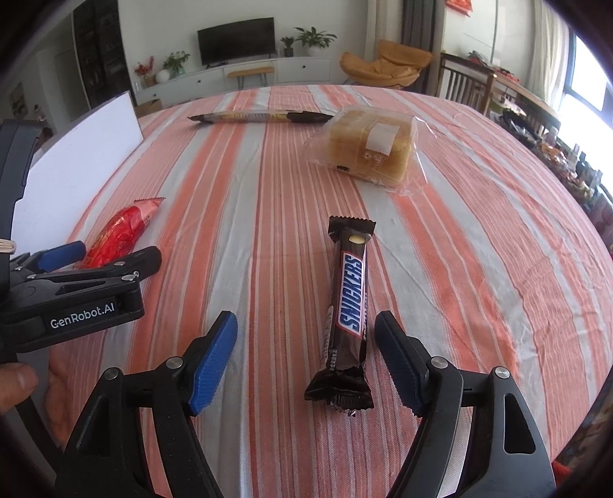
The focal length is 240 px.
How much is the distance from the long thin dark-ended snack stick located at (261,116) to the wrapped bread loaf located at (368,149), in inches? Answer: 8in.
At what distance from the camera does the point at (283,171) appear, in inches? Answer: 8in.
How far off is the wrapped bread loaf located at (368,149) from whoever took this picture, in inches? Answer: 7in.
